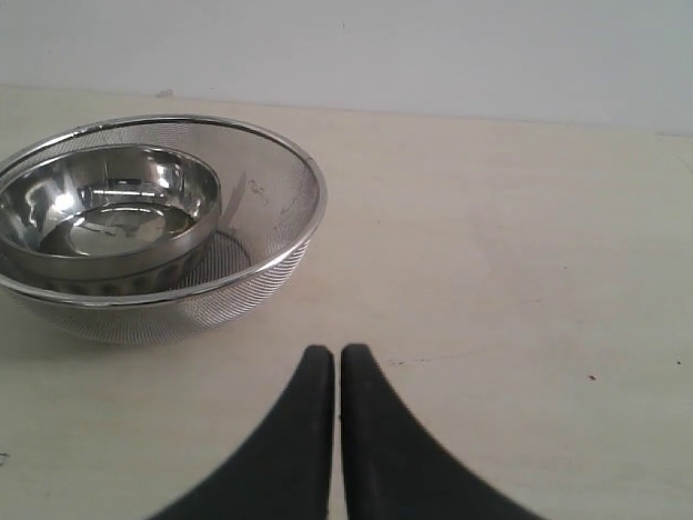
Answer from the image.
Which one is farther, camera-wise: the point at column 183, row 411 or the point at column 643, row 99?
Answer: the point at column 643, row 99
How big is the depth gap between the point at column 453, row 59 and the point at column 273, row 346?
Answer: 26.7 cm
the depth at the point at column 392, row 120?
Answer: 64.5 cm
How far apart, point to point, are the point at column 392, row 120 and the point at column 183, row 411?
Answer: 44.4 cm
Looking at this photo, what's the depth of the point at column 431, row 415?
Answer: 31.6 cm
